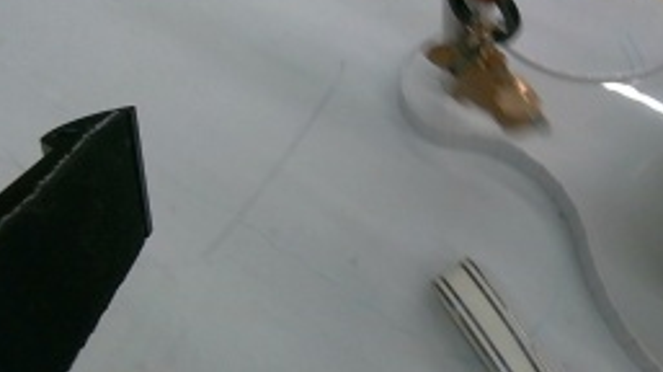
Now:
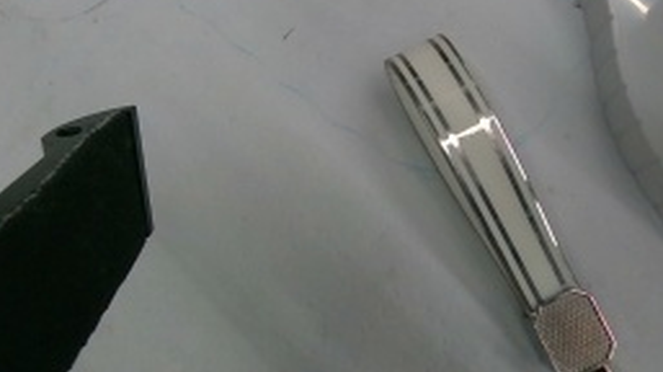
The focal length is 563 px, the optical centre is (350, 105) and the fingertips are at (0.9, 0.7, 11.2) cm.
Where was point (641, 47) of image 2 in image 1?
[610, 253]
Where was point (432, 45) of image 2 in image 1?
[463, 268]
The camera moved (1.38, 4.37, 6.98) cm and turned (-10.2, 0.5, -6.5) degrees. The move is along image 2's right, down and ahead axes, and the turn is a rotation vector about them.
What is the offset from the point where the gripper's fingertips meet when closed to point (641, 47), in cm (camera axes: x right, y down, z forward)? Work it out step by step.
Same point in image 1: (610, 253)
Lens distortion: small
With the camera's turn undone = (610, 253) rotated by (10.2, -0.5, 6.5) degrees = (583, 176)
Parallax in y = 176 − 47 = 129 px
Pixels from centre = 176 − 105 = 71 px
Depth = (focal length × move down − pixels from centre × move ahead) ÷ parallax = (563 × 4.37 − 71 × 6.98) ÷ 129 = (2460.31 − 495.58) ÷ 129 = 1964.73 ÷ 129 = 15.2 cm
Right of the camera = (x − centre x) × depth ÷ focal length = (641 − 350) × 15.2 ÷ 563 = 7.9 cm
Down from the camera = (y − centre y) × depth ÷ focal length = (47 − 105) × 15.2 ÷ 563 = -1.6 cm
From the fingertips = (right, down, depth) − fingertips = (7.9, -1.6, 15.2) − (0.9, 0.7, 11.2) = (7.0, -2.3, 4.0) cm
Between the fingers? no
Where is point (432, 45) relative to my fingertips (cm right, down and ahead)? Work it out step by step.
Same point in image 1: (463, 268)
Lens distortion: small
With the camera's turn undone = (463, 268) rotated by (10.2, -0.5, 6.5) degrees = (441, 175)
Parallax in y = 175 − 45 = 130 px
Pixels from centre = 175 − 105 = 70 px
Depth = (focal length × move down − pixels from centre × move ahead) ÷ parallax = (563 × 4.37 − 70 × 6.98) ÷ 130 = (2460.31 − 488.6) ÷ 130 = 1971.71 ÷ 130 = 15.2 cm
Right of the camera = (x − centre x) × depth ÷ focal length = (432 − 350) × 15.2 ÷ 563 = 2.2 cm
Down from the camera = (y − centre y) × depth ÷ focal length = (45 − 105) × 15.2 ÷ 563 = -1.6 cm
From the fingertips = (right, down, depth) − fingertips = (2.2, -1.6, 15.2) − (0.9, 0.7, 11.2) = (1.3, -2.3, 4.0) cm
Between the fingers? no
